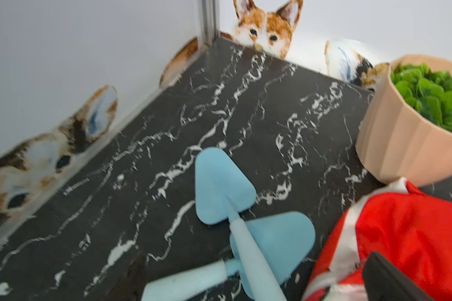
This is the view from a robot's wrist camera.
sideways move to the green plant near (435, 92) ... 0.185 m to the right
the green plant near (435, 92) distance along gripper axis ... 0.165 m
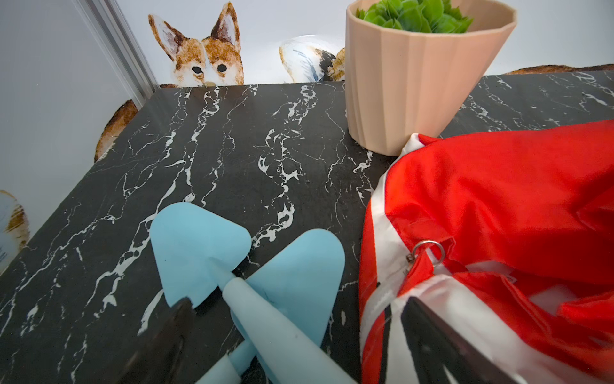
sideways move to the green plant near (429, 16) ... 0.102 m to the right
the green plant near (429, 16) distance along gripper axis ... 0.146 m
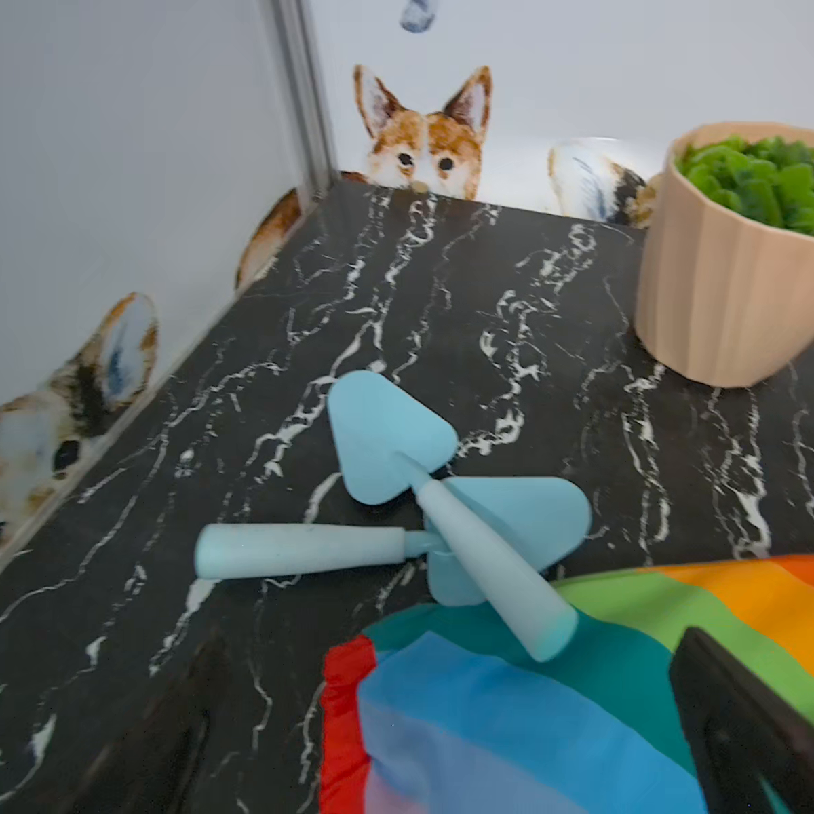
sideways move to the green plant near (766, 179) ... 0.167 m to the right
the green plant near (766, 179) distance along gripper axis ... 0.207 m
